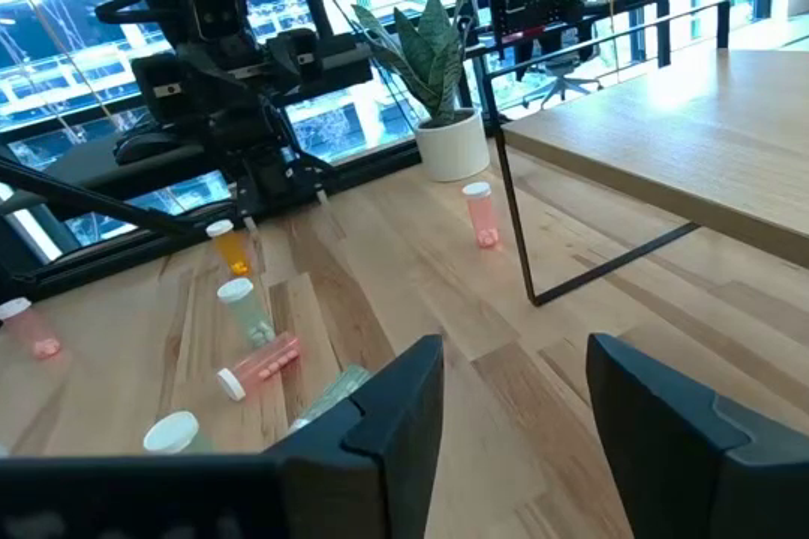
Does the white cap @ [173, 433] lie on the left-hand or right-hand side of the gripper? Reply in plain English.
Measured against the claw, the white cap @ [173, 433] lies left.
For alignment with the pink bottle @ [475, 189], is a left correction of the hand required? Write 1 for yes and 0 for no.
1
What vertical correction in the tool frame aligns the tool tip with the white cap @ [173, 433]? (Unit: centimeters) Reply in plain English.
In tool coordinates, the vertical delta from the gripper's pointing axis to the white cap @ [173, 433] is 11.9cm down.
How far must the end effector move forward until its tips are level with the pink bottle @ [475, 189]? (Unit: centimeters) Reply in plain English.
For the fingertips to be even with the pink bottle @ [475, 189], the arm must advance 38.4cm.
find the forward offset of the white cap @ [173, 433] from the fingertips along the gripper's pointing direction
(Unit: centimeters) Reply in plain English.
For the fingertips to be even with the white cap @ [173, 433], the arm must advance 11.8cm.
